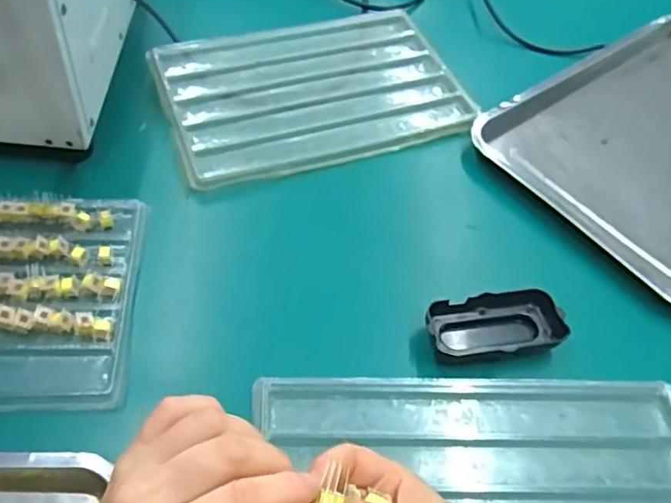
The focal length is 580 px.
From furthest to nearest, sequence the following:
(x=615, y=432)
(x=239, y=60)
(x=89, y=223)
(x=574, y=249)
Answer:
1. (x=239, y=60)
2. (x=574, y=249)
3. (x=89, y=223)
4. (x=615, y=432)

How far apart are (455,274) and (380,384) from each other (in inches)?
8.33

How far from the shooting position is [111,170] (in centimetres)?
59.6

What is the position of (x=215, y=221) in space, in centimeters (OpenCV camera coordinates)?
(-12.3, -3.0, 58.1)

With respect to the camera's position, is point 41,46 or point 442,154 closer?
point 41,46

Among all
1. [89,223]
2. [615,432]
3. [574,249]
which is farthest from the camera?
[574,249]

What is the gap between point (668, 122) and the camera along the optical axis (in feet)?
2.26

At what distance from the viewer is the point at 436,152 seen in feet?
2.07

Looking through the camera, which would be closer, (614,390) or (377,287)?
(614,390)

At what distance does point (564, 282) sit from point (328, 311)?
9.38 inches

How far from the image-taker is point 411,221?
62.8 cm

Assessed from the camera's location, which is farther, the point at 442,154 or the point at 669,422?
the point at 442,154

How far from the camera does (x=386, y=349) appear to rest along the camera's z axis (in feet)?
2.13

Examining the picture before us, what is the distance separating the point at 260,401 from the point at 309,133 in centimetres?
31.4

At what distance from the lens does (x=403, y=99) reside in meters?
0.67

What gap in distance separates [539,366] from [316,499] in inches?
12.33

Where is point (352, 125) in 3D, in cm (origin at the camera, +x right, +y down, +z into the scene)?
(1.6, -13.6, 64.8)

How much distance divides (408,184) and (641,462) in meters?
0.32

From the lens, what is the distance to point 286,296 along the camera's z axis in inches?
24.94

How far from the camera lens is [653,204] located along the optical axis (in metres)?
0.61

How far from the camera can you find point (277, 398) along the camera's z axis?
17.21 inches

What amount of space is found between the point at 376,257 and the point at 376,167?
0.314 feet

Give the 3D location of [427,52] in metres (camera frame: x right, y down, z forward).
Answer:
(0.105, -0.234, 0.720)
